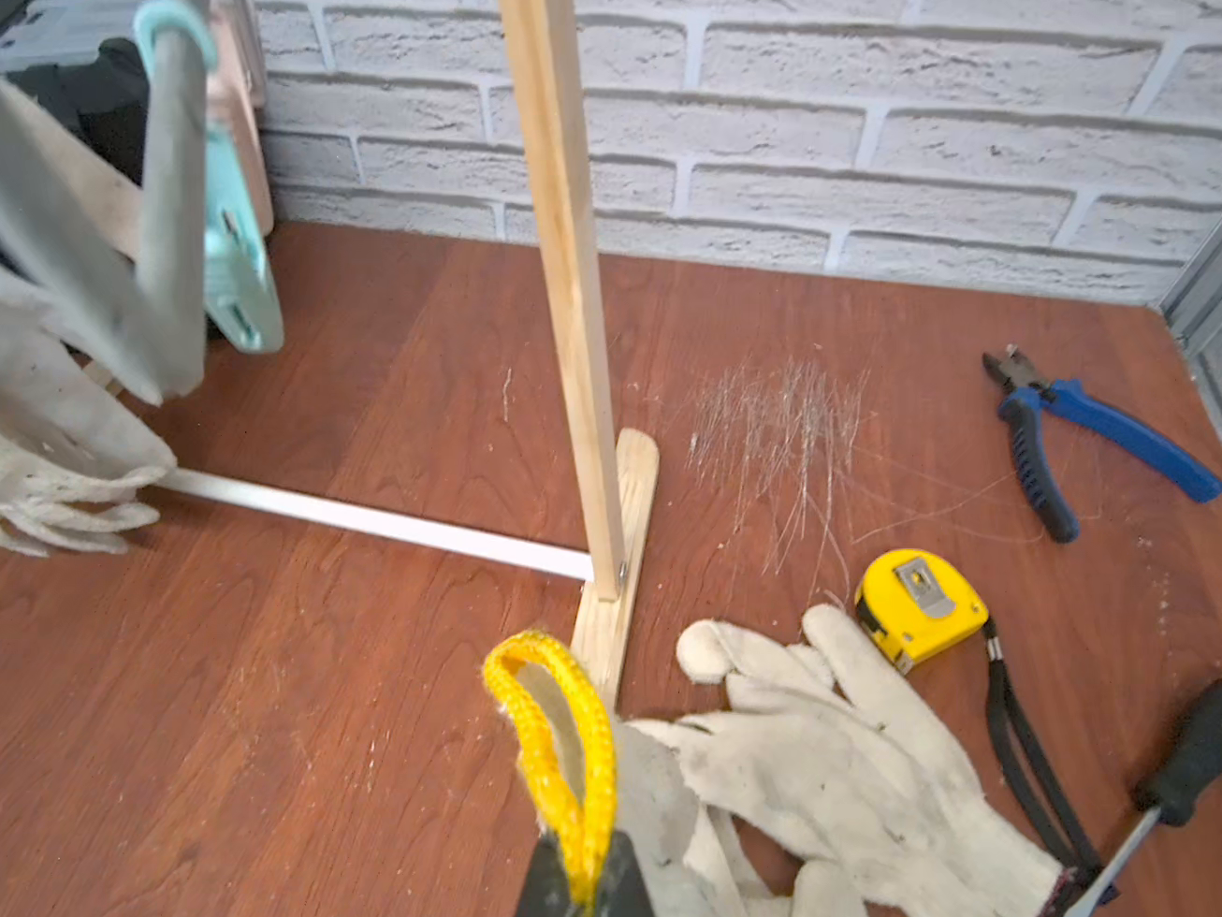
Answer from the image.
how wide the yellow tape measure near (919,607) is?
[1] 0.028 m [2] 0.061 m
[2]
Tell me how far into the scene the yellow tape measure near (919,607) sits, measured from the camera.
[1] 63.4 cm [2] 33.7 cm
[2]
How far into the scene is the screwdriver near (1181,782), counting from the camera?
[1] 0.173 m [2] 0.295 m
[2]
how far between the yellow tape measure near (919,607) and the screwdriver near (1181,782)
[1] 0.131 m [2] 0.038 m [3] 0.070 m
[1]
